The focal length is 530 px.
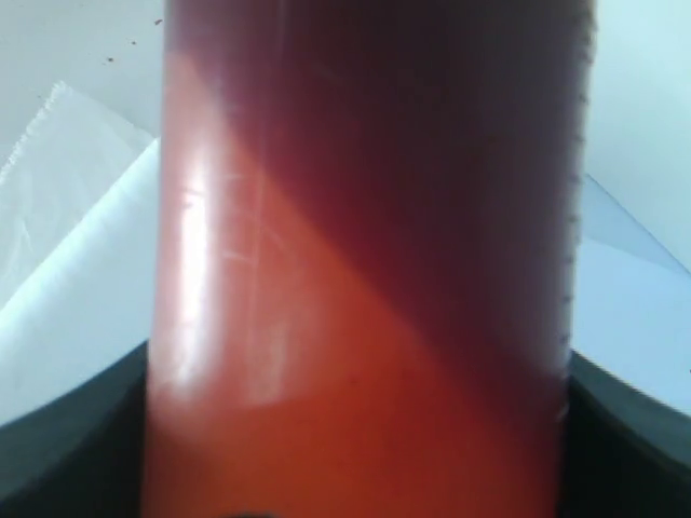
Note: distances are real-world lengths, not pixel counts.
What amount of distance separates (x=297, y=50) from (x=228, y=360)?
0.151 feet

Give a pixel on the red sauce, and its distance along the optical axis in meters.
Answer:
[454, 195], 0.076 meters

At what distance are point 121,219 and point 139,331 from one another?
74mm

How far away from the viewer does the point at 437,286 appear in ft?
0.251

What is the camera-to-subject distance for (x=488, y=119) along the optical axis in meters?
0.078

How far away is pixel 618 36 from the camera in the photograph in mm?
313

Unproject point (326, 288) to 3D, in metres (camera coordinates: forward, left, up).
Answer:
(0.075, 0.002, -0.008)

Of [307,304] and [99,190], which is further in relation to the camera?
[99,190]

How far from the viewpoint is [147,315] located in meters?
0.348

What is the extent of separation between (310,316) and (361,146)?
2.5 cm

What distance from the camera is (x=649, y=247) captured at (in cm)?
43.9

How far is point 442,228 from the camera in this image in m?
0.076

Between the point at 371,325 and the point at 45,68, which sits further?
the point at 45,68

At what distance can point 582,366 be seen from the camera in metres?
0.098

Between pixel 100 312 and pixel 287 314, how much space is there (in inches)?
11.92

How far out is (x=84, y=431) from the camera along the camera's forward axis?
7.6cm

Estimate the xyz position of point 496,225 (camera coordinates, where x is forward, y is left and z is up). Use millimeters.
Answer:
(80, -23, 2)

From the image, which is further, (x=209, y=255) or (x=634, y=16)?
(x=634, y=16)
